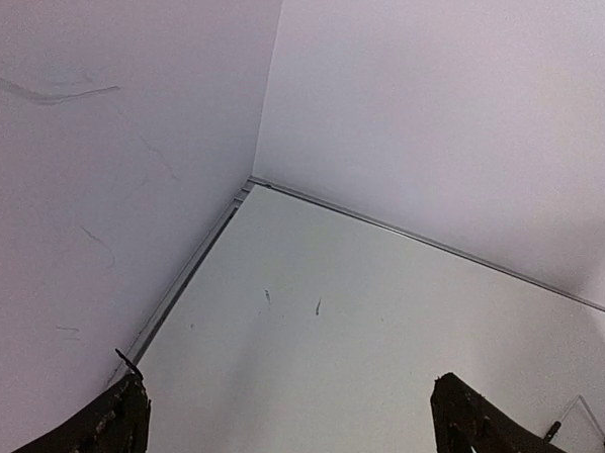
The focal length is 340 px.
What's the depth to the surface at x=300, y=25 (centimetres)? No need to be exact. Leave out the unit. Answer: 43
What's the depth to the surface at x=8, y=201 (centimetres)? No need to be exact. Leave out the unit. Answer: 14
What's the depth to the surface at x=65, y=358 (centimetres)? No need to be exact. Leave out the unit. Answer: 23
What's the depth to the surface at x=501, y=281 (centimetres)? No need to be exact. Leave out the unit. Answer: 51
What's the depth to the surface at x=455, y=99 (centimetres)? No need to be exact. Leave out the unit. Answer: 43
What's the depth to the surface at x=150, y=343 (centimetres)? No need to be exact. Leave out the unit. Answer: 33
